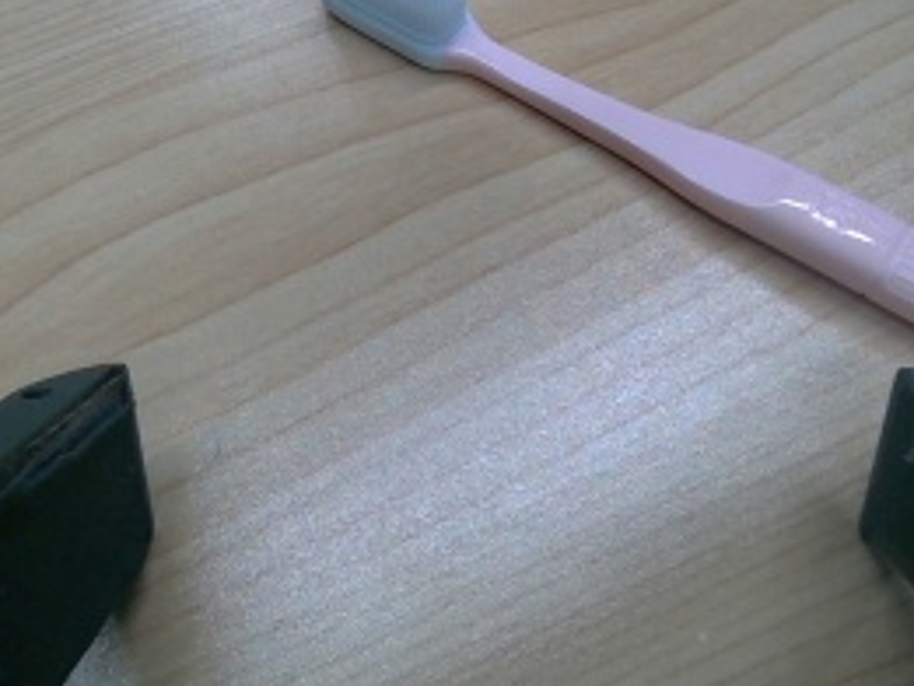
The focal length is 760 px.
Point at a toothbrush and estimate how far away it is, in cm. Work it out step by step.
Location: (803, 208)
Endpoints: (756, 240), (795, 166)
Size in the image = √((795 − 756)² + (240 − 166)²) = 84 px
True size ≈ 1.3 cm
Distance from the camera = focal length × true size / size in the image = 760 × 1.3 / 84 = 11.8 cm
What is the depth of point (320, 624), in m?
0.094
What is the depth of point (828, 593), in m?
0.097
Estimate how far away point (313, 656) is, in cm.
9.3
